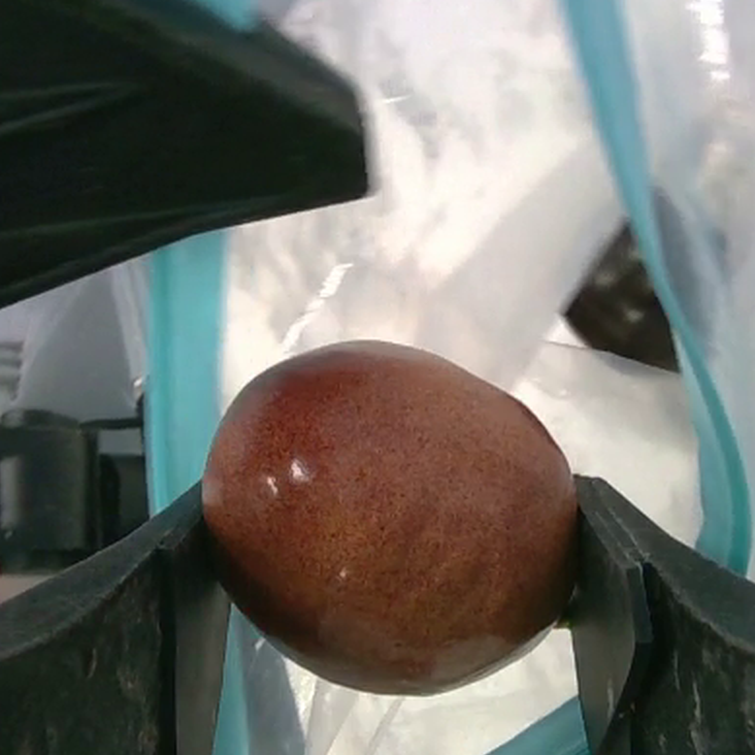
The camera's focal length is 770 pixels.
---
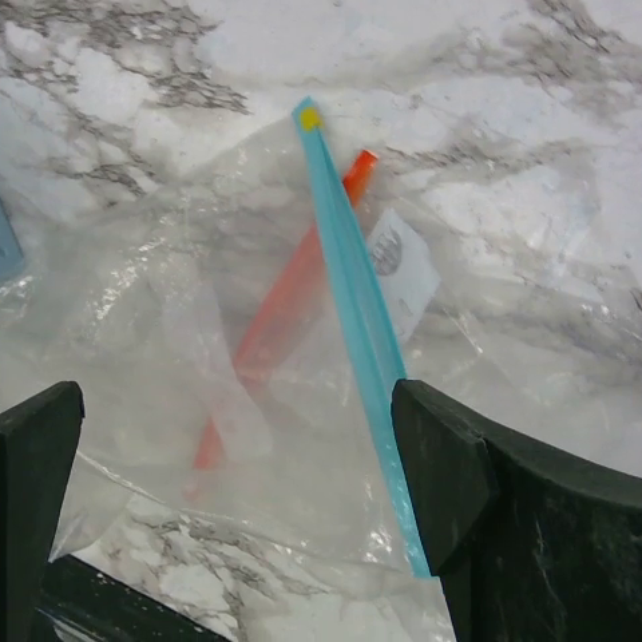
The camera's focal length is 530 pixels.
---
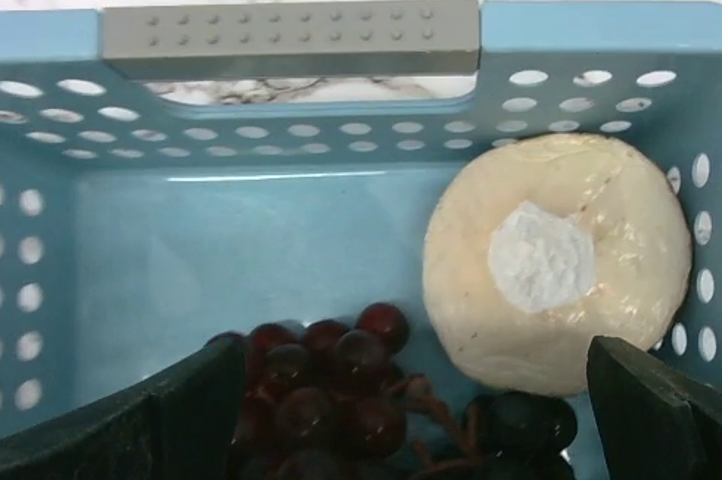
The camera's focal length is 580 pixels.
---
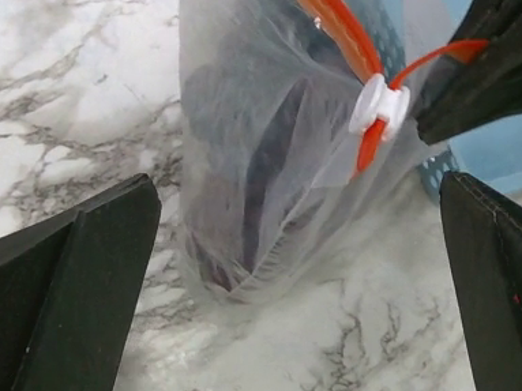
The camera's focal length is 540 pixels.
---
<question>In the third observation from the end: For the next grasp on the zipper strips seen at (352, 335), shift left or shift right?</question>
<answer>The zipper strips seen at (352, 335)? right.</answer>
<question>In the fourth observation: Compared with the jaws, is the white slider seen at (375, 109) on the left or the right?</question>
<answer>Looks like right.</answer>
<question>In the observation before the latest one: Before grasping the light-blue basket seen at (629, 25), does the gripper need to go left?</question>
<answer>no</answer>
